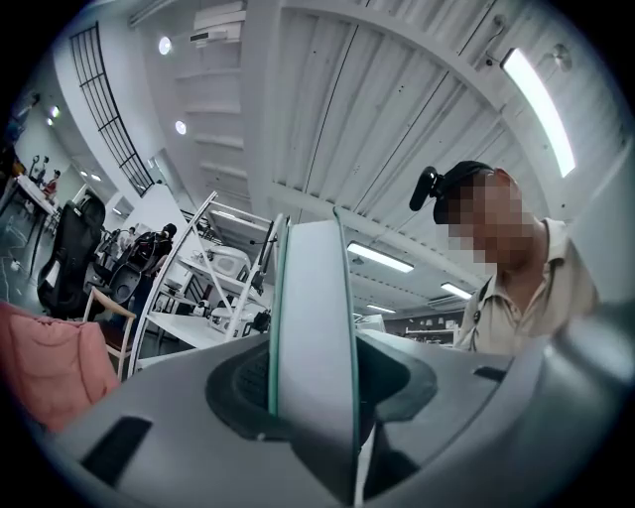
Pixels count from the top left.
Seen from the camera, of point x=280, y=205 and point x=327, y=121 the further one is point x=280, y=205.
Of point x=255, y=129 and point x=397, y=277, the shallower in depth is point x=255, y=129.
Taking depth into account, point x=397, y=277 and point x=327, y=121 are 359.2 cm apart.
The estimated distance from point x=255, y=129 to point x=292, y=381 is 176.7 cm.
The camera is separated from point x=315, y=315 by 8.6 cm.
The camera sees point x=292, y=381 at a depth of 6.8 cm.
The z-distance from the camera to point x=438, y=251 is 235.4 cm.
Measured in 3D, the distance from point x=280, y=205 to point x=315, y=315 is 253.0 cm.
